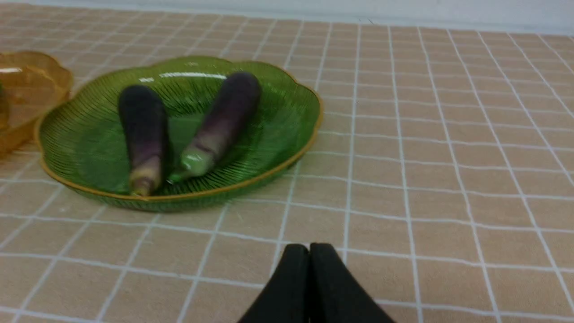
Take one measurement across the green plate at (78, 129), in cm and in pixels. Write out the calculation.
True size ≈ 23.9 cm
Edge pixels: (41, 163), (321, 104)
Size in the image = √((321 - 41)² + (163 - 104)²) = 286 px
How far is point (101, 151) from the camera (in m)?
0.381
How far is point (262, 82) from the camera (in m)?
0.449
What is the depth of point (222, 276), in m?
0.273
